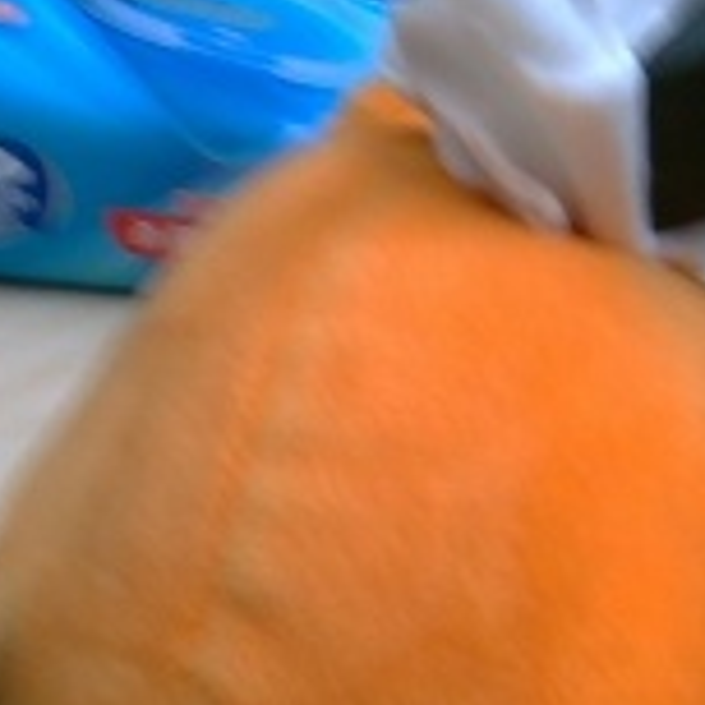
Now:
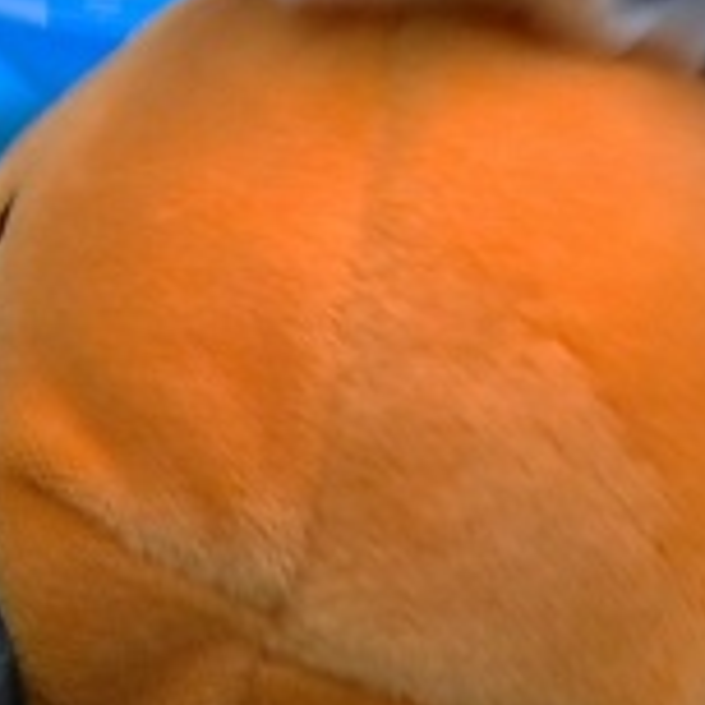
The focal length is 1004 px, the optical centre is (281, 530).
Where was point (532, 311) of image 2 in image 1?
moved
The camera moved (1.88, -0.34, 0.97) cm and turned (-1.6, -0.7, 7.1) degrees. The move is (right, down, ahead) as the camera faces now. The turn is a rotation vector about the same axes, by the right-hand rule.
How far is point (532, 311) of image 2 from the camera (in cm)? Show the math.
Same point in image 1: it moved, so can't triangulate
Depth by eye ≈ 6.2 cm
